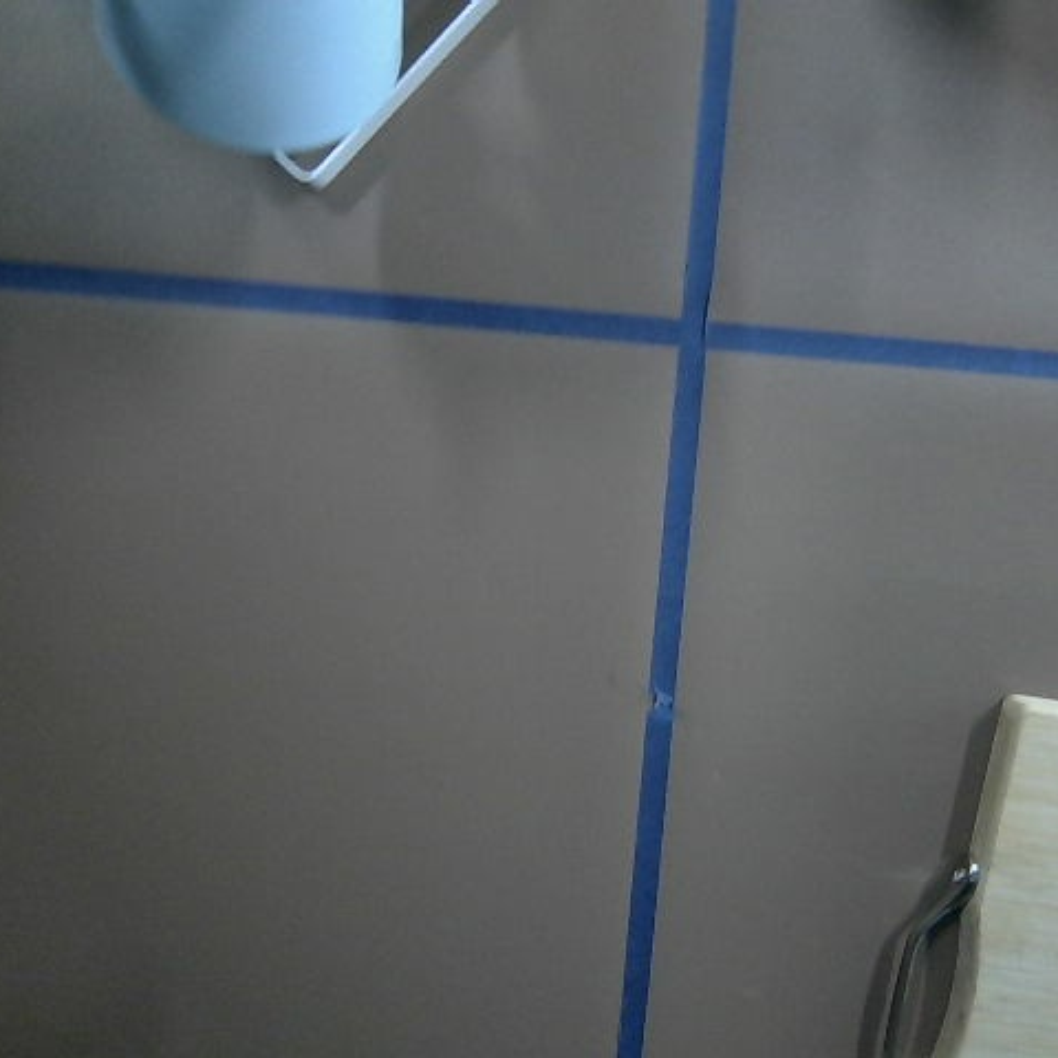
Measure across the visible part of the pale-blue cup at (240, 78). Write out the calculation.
Real size ~ 6.5 cm
Edge pixels: (128, 78), (397, 78)
Size in the image = 397 - 128 = 269 px
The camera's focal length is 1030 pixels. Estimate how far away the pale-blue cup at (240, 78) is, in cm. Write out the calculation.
Distance from the camera = focal length * real size / size in the image = 1030 * 6.5 / 269 = 24.9 cm
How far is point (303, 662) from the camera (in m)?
0.373
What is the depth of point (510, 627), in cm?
37.4
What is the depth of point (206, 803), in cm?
37.7
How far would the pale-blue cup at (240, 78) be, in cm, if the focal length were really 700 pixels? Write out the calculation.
Distance from the camera = focal length * real size / size in the image = 700 * 6.5 / 269 = 16.9 cm
